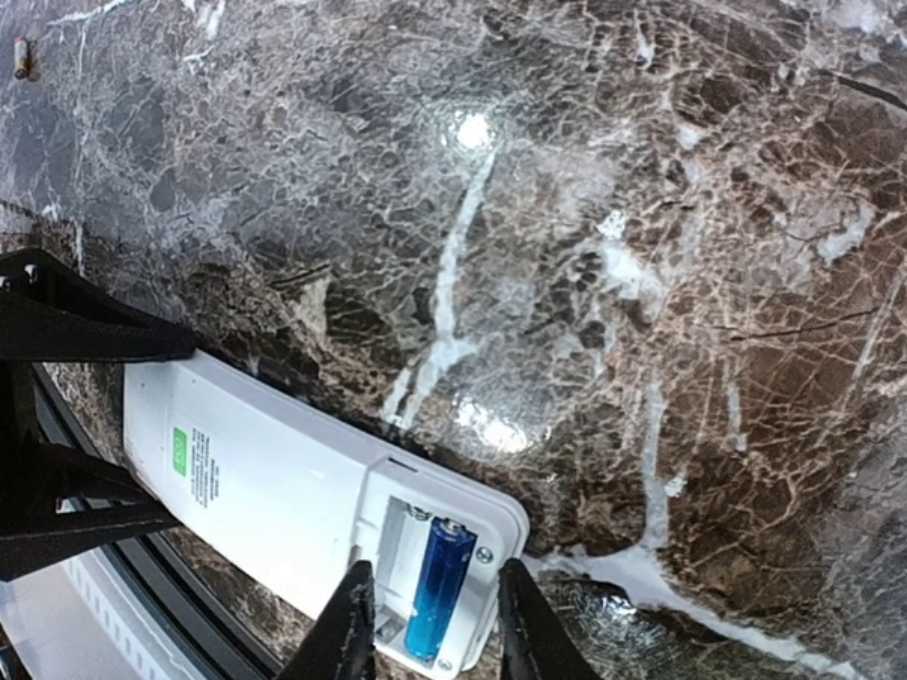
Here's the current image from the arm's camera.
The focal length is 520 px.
The green ECO sticker is how far from the camera? Roughly is fine. Answer: Approximately 5 inches
Gripper needs to go left or right to reach the green ECO sticker? Answer: Left
Is the separation between the blue battery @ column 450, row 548 and the tool tip below 0.81 inches? Answer: Yes
